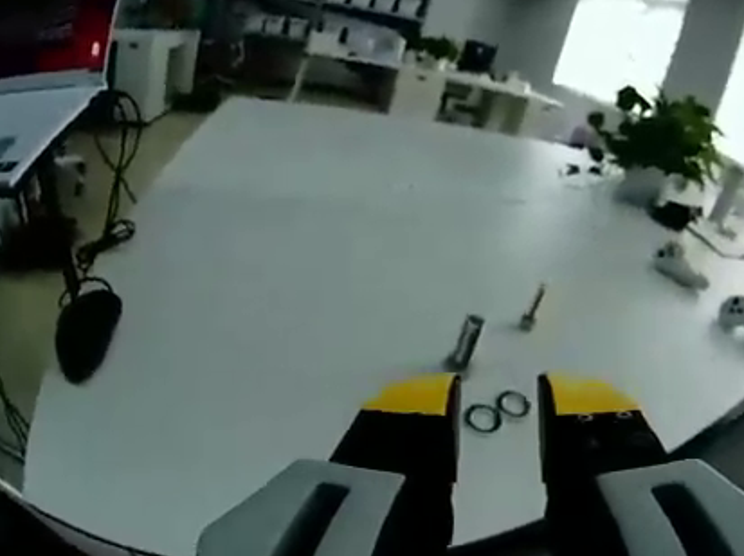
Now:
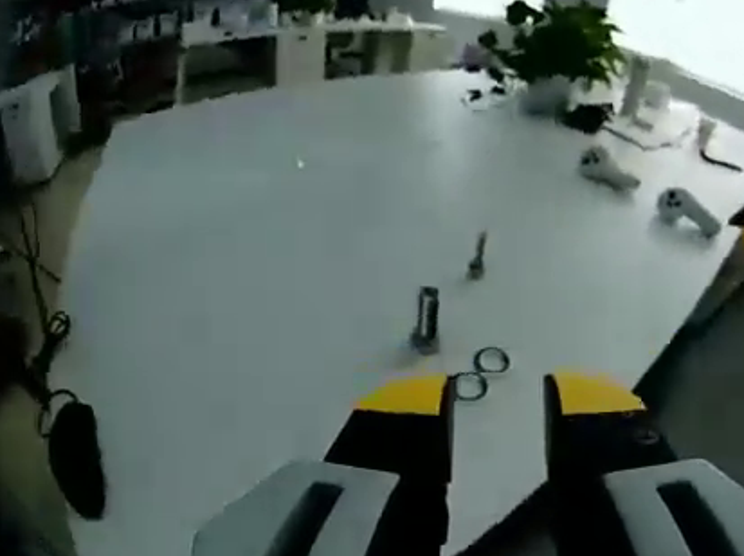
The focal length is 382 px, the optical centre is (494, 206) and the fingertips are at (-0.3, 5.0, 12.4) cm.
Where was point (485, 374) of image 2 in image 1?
[504, 413]
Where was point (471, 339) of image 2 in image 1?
[502, 379]
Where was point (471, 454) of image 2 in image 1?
[478, 478]
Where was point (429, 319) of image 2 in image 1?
[467, 346]
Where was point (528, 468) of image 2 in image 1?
[527, 502]
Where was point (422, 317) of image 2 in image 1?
[461, 343]
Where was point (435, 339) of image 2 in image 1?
[467, 366]
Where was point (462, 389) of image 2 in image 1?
[478, 420]
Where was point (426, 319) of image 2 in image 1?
[464, 345]
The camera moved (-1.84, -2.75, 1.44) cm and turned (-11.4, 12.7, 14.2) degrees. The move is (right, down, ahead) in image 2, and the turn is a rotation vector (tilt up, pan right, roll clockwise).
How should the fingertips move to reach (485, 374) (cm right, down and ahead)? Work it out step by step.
Same point in image 1: (504, 413)
Lens distortion: too large to triangulate
Depth by eye ~ 33.0 cm
Right of the camera ~ -0.8 cm
Down from the camera ~ 15.6 cm
From the fingertips = (right, down, depth) - fingertips = (-0.8, 15.6, 33.0) - (-0.3, 5.0, 12.4) = (-0.5, 10.6, 20.6) cm
Between the fingers? no
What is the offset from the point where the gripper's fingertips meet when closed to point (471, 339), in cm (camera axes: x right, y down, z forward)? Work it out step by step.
Same point in image 1: (502, 379)
Lens distortion: too large to triangulate
Depth by eye ~ 36.4 cm
Right of the camera ~ -2.3 cm
Down from the camera ~ 13.2 cm
From the fingertips = (right, down, depth) - fingertips = (-2.3, 13.2, 36.4) - (-0.3, 5.0, 12.4) = (-2.0, 8.2, 24.0) cm
Between the fingers? no
